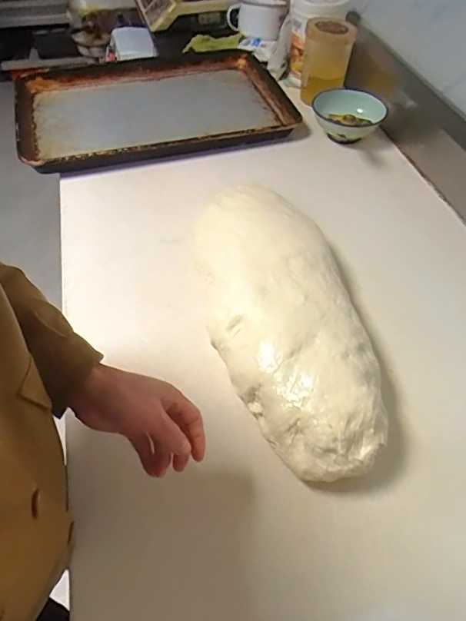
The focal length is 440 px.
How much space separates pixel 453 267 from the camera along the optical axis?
83.8 cm

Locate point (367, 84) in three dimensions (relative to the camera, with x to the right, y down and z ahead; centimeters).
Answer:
(34.8, -58.2, 114.7)

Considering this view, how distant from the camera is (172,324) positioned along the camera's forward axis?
0.683 m

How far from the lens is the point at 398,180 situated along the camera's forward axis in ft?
3.148

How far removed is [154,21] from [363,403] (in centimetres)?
134.1

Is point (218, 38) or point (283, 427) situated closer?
point (283, 427)

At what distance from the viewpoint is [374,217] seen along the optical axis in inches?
38.91

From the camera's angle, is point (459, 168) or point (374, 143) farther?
point (374, 143)

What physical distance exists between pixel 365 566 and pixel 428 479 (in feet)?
0.460

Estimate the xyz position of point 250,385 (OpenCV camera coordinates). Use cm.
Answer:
(2.1, 9.3, 55.1)

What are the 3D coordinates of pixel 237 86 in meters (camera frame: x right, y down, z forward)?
(0.011, -0.597, 1.183)

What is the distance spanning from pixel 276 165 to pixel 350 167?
0.547ft

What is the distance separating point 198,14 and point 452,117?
88.7 centimetres

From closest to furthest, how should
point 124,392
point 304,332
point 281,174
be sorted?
point 124,392 → point 304,332 → point 281,174

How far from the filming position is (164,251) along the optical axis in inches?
30.30

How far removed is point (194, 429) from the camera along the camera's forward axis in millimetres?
454

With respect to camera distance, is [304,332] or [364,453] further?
[304,332]

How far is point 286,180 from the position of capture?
101.7 cm

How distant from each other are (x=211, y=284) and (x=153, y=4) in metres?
1.187

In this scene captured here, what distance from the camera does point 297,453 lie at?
515mm

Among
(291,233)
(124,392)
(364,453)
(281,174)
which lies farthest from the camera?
(281,174)

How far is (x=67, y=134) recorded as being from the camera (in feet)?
3.363

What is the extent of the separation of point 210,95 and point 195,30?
30.3cm
